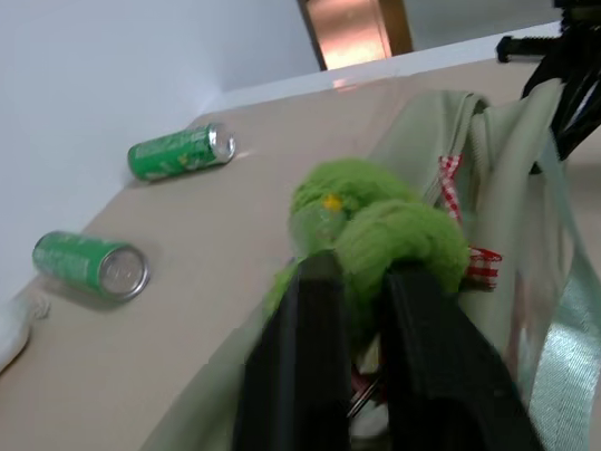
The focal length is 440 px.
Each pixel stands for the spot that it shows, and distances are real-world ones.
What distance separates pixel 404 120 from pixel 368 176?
53mm

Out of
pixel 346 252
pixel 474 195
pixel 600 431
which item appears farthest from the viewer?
pixel 600 431

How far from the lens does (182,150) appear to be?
23.08 inches

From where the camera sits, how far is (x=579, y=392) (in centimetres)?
21.1

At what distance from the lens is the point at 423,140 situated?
15.2cm

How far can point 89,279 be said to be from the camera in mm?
414

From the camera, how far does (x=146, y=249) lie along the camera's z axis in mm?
495

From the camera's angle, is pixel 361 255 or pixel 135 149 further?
pixel 135 149

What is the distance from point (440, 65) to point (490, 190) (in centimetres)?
53.8

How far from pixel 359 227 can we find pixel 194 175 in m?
0.54

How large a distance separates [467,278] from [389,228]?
3.4cm

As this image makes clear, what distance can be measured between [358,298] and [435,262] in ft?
0.07

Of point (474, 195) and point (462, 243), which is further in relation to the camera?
point (474, 195)

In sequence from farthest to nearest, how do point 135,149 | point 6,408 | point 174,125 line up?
point 174,125 → point 135,149 → point 6,408

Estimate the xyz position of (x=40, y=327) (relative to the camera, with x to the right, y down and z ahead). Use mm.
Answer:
(-265, 104, 452)

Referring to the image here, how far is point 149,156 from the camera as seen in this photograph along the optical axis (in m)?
0.60

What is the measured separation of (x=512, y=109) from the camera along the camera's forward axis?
17.1 centimetres

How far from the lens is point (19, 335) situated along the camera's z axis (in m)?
0.42

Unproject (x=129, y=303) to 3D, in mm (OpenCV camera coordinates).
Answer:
(-164, 75, 427)

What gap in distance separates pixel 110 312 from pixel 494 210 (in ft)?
1.29

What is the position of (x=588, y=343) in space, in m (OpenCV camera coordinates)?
(0.152, 0.062, 0.223)

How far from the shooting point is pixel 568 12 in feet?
0.67
